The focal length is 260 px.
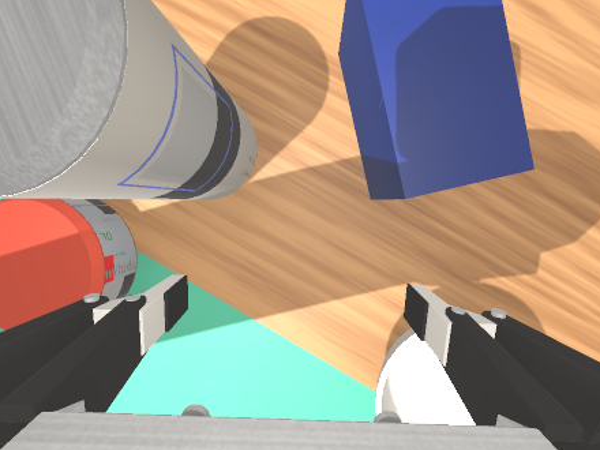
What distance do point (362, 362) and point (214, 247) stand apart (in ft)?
0.406

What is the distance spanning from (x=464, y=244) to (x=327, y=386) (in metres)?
0.129

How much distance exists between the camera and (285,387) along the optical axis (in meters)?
0.183

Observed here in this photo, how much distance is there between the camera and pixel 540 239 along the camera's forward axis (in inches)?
6.36

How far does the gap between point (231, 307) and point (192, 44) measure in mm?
173

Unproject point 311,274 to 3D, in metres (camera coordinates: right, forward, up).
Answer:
(0.007, 0.173, -0.032)

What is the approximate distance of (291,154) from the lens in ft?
0.547

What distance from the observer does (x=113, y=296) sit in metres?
0.164

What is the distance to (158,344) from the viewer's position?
18.6 cm

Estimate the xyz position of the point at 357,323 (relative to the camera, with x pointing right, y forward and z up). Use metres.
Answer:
(0.038, 0.174, -0.064)

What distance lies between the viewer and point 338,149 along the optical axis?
6.48 inches

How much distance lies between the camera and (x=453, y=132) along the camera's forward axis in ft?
0.317

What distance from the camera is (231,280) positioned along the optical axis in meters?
0.177

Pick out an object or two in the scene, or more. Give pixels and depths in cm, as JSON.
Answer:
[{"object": "block", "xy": [430, 74], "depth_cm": 9.5}, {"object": "can", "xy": [83, 89], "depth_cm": 4.9}]

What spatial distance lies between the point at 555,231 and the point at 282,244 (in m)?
0.170
